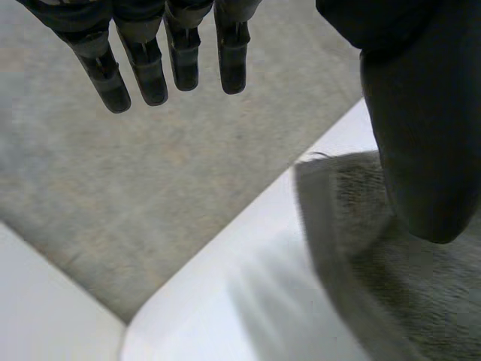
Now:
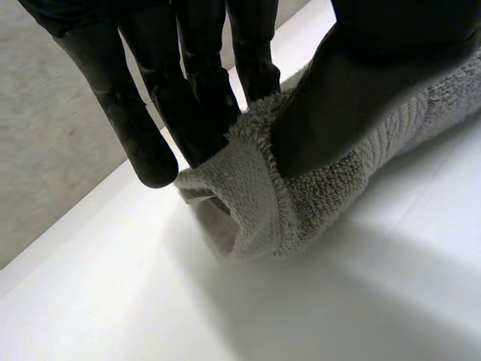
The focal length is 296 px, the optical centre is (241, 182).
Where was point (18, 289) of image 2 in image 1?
[212, 302]
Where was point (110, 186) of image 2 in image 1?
[282, 192]
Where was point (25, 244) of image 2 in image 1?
[192, 252]
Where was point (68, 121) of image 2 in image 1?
[237, 125]
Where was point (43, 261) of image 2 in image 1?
[231, 272]
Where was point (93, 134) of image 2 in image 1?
[259, 138]
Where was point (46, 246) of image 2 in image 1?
[224, 256]
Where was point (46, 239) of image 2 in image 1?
[218, 249]
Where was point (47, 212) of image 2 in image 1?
[213, 220]
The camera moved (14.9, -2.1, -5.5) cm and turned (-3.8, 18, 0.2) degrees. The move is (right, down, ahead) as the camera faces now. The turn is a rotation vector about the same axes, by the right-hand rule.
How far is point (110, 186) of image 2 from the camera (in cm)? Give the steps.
Match in image 1: (282, 192)
Lens distortion: small
Without the rotation = (282, 192) rotated by (3.8, -18, -0.2) degrees = (188, 172)
Parallax in x = 188 - 110 = 78 px
Pixels from centre = 188 - 241 = -53 px
Depth = (focal length * move right - pixels from centre * move ahead) / parallax = (296 * 14.9 - (-53) * (-5.5)) / 78 = (4410.4 - 291.5) / 78 = 4118.9 / 78 = 52.8 cm
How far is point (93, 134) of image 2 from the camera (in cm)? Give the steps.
Match in image 1: (259, 138)
Lens distortion: small
Without the rotation = (259, 138) rotated by (3.8, -18, -0.2) degrees = (164, 116)
Parallax in x = 164 - 93 = 71 px
Pixels from centre = 164 - 241 = -77 px
Depth = (focal length * move right - pixels from centre * move ahead) / parallax = (296 * 14.9 - (-77) * (-5.5)) / 71 = (4410.4 - 423.5) / 71 = 3986.9 / 71 = 56.2 cm
